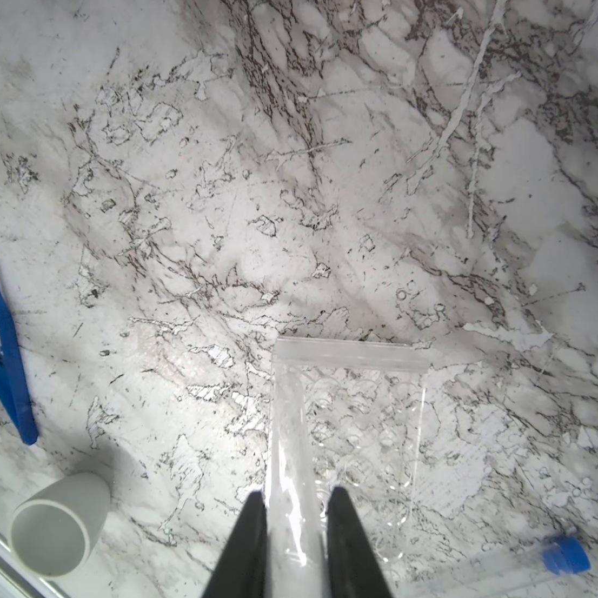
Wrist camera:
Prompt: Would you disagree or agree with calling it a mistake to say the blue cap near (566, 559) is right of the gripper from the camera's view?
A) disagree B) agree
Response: A

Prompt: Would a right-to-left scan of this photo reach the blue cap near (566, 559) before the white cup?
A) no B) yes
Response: B

